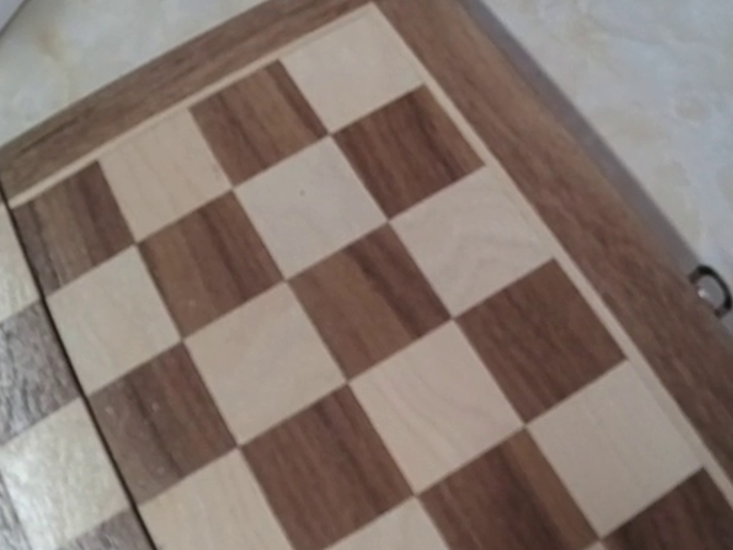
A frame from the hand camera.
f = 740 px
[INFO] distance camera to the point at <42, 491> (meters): 0.17
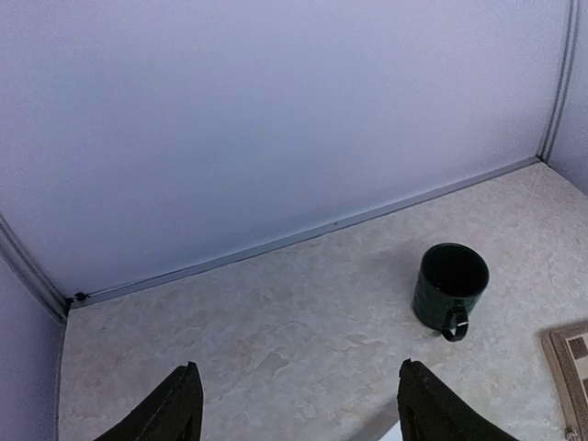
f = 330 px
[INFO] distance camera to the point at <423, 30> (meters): 0.41
